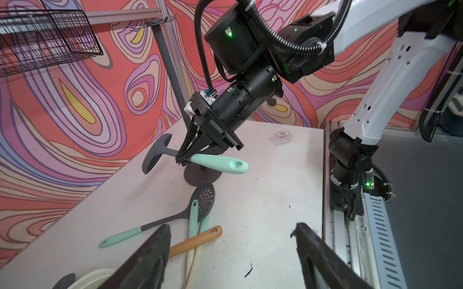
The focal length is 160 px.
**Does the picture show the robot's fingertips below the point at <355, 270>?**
No.

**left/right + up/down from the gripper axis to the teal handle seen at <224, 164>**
Go 1.0 centimetres left and 3.0 centimetres down.

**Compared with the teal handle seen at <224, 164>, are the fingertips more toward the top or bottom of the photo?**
The fingertips are closer to the bottom edge than the teal handle seen at <224, 164>.

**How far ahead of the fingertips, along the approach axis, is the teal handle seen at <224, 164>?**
The teal handle seen at <224, 164>: 11.2 centimetres.

